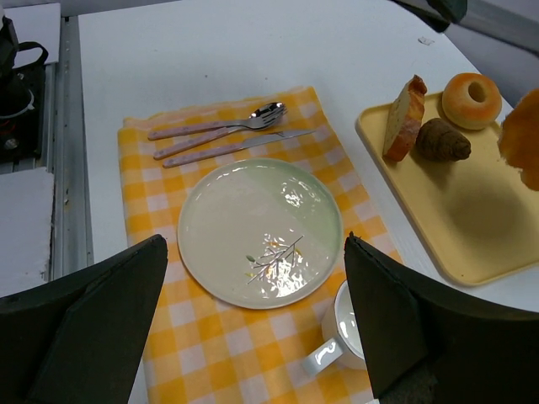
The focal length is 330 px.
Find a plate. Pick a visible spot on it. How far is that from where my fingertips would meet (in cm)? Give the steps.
Where the fingertips would meet: at (255, 243), depth ≈ 14.9 cm
Plate: at (261, 236), depth ≈ 42.0 cm
Ahead = object depth − fingertip depth = 42.0 − 14.9 = 27.1 cm
Right of the fingertips ≈ -0.4 cm
Down from the fingertips ≈ 2.0 cm
Distance = √(ahead² + right² + down²) = √(27.1² + (-0.4)² + 2.0²) = 27.2 cm
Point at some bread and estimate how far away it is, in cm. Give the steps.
Pixel: (407, 109)
Opposite edges: (395, 161), (415, 75)
Apparent size = √((415 − 395)² + (161 − 75)²) = 88 px
Actual size ≈ 12.3 cm
Depth = focal length × actual size / apparent size = 330 × 12.3 / 88 = 46.1 cm
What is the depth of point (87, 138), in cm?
50.0
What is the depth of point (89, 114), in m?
0.52
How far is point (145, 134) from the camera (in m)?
0.50
